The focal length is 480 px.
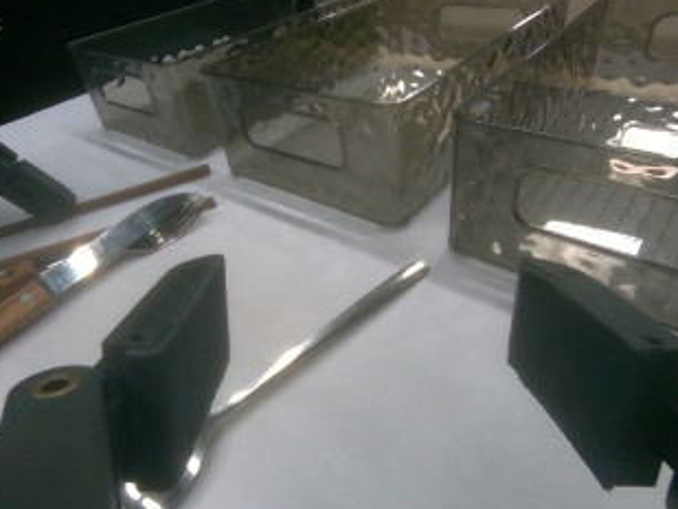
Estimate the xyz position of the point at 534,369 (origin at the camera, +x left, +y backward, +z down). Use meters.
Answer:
(-0.037, -0.092, 0.022)

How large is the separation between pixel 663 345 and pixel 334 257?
207 millimetres

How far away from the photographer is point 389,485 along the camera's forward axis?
16.5cm

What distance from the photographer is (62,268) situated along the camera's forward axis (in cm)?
25.5

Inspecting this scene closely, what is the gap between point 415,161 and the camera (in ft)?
0.871

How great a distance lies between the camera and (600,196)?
23.7 centimetres

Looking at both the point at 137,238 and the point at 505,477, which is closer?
the point at 505,477

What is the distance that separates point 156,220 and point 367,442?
0.189m

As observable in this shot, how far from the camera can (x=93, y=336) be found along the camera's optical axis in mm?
233

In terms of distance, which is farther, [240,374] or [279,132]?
[279,132]

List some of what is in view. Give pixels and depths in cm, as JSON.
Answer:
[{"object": "steel spoon", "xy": [345, 314], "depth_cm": 22.9}]

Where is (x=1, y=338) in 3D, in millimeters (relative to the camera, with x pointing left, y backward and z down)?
(165, -227, 41)

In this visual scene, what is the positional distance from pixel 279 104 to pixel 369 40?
22.4 centimetres

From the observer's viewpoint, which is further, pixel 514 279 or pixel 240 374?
pixel 514 279

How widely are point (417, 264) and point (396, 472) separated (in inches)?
4.44

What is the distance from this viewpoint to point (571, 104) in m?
0.368

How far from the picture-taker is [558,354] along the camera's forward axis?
0.276ft

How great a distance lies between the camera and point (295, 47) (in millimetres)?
369
